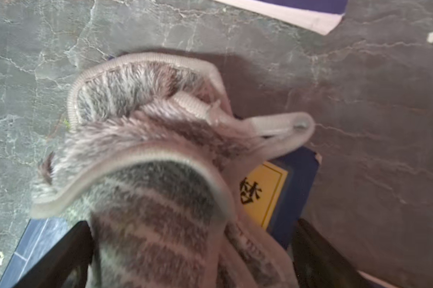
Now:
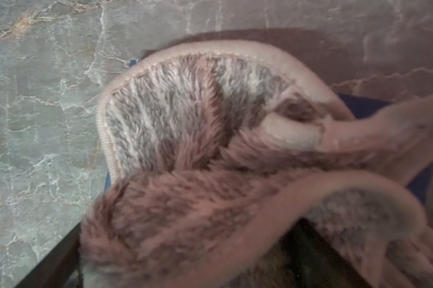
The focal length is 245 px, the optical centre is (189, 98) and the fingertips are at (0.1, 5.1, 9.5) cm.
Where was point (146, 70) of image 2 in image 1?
[118, 67]
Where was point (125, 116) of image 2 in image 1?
[94, 102]
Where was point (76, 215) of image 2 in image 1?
[26, 174]
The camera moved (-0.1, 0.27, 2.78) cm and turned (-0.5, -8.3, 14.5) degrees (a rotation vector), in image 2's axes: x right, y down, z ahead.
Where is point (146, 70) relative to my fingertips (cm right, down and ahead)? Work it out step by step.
Same point in image 1: (118, 67)
Lens distortion: small
With the camera's turn undone = (118, 67) rotated by (0.5, 8.3, -14.5) degrees = (149, 80)
Parallax in y = 80 - 70 = 10 px
Pixels from centre = 80 - 98 = -18 px
Depth = (focal length * move down - pixels from centre * move ahead) / parallax = (245 * 0.27 - (-18) * 2.78) / 10 = (66.15 - (-50.04)) / 10 = 116.19 / 10 = 11.6 cm
Right of the camera = (x - centre x) * depth / focal length = (146 - 189) * 11.6 / 245 = -2.0 cm
Down from the camera = (y - centre y) * depth / focal length = (70 - 98) * 11.6 / 245 = -1.3 cm
Offset = (right, down, depth) - fingertips = (-2.0, -1.3, 11.6) - (0.1, 5.1, 9.5) = (-2.1, -6.4, 2.1) cm
Between the fingers? no
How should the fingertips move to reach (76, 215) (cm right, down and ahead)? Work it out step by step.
Same point in image 1: (26, 174)
Lens distortion: small
With the camera's turn undone = (26, 174) rotated by (0.5, 8.3, -14.5) degrees = (94, 197)
Parallax in x = 94 - 76 = 18 px
Pixels from centre = 94 - 189 = -95 px
Depth = (focal length * move right - pixels from centre * move ahead) / parallax = (245 * (-0.1) - (-95) * 2.78) / 18 = (-24.5 - (-264.1)) / 18 = 239.6 / 18 = 13.3 cm
Right of the camera ~ -6.1 cm
Down from the camera ~ 5.9 cm
Offset = (right, down, depth) - fingertips = (-6.1, 5.9, 13.3) - (0.1, 5.1, 9.5) = (-6.2, 0.8, 3.8) cm
Between the fingers? no
